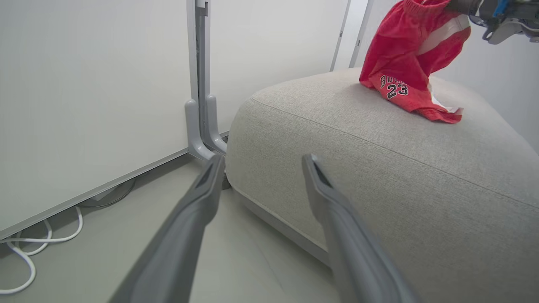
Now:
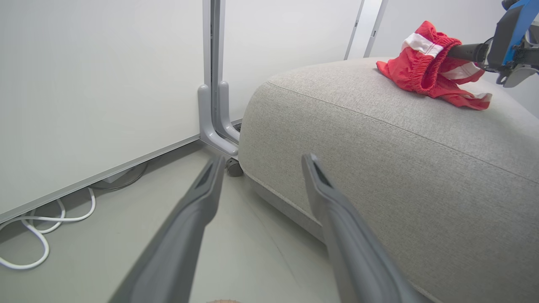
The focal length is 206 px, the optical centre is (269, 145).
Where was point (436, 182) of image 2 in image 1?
[409, 196]
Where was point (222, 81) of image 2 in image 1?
[209, 95]
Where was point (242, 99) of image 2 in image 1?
[230, 112]
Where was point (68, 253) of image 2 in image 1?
[55, 275]
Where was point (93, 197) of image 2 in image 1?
[80, 215]
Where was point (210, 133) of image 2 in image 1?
[199, 146]
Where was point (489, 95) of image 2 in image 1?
[461, 109]
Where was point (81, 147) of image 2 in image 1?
[67, 167]
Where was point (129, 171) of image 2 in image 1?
[117, 187]
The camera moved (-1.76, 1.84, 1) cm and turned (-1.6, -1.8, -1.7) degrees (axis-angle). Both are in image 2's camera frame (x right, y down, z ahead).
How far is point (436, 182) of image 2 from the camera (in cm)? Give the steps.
Same point in image 1: (409, 196)
Lens distortion: small
With the camera's turn undone = (409, 196) rotated by (1.6, 1.8, 1.7) degrees = (416, 195)
Shift in x = 416 − 436 = -20 px
Pixels from centre = 416 − 269 = 147 px
Depth = (focal length × move right − pixels from centre × move ahead) ÷ shift = (206 × (-1.76) − 147 × 1) ÷ (-20) = (-362.56 − 147) ÷ (-20) = -509.56 ÷ (-20) = 25.5 cm
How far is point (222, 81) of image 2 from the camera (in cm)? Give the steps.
Same point in image 1: (209, 95)
Lens distortion: small
With the camera's turn undone = (209, 95) rotated by (1.6, 1.8, 1.7) degrees = (217, 88)
Shift in y = 88 − 81 = 7 px, too small to triangulate
Depth by eye ≈ 65.6 cm
